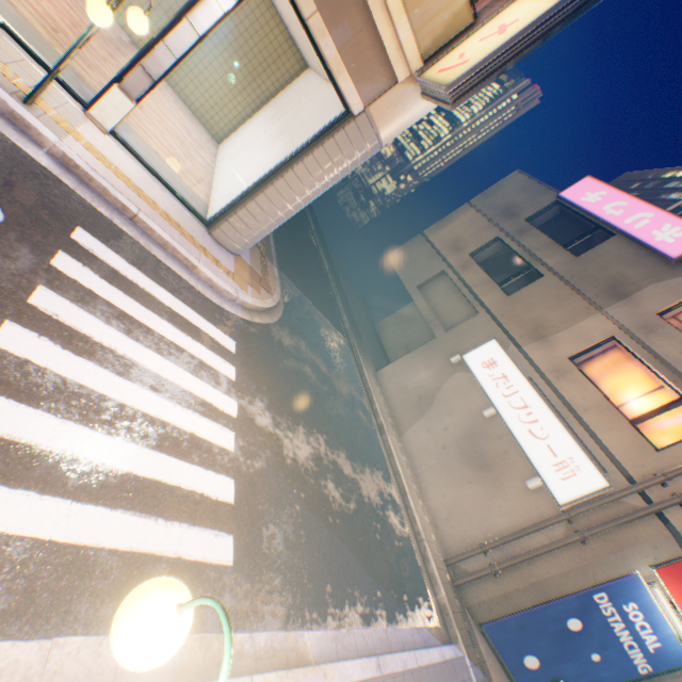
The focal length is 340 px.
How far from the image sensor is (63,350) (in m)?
3.79

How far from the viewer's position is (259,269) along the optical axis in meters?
10.0

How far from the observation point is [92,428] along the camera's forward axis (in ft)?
11.8

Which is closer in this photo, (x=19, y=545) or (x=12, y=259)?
(x=19, y=545)

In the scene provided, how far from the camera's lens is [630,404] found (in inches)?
430

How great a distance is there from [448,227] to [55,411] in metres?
19.7

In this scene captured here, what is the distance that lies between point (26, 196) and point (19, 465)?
11.8 ft

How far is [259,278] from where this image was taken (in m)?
9.61

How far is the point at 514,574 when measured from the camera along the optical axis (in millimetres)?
9695

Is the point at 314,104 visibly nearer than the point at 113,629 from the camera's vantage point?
No

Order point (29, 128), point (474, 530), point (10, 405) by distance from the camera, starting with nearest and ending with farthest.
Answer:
point (10, 405) → point (29, 128) → point (474, 530)

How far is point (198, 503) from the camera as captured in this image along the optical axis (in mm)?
4250

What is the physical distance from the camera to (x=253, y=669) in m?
3.71

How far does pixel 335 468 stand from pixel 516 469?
674 centimetres

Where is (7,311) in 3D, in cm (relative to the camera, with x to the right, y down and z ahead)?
(-342, -30, 350)

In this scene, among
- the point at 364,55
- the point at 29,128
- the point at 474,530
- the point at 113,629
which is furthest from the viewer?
the point at 474,530

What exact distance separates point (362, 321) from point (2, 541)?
19.3 metres

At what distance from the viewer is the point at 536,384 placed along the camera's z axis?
40.1 ft

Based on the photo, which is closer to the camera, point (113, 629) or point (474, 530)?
point (113, 629)

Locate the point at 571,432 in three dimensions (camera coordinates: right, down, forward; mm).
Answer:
(7506, 2964, 11094)

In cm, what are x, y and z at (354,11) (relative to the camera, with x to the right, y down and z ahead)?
(24, -594, 614)

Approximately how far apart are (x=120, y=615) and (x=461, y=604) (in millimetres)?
11574

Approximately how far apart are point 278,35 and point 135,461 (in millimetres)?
14166
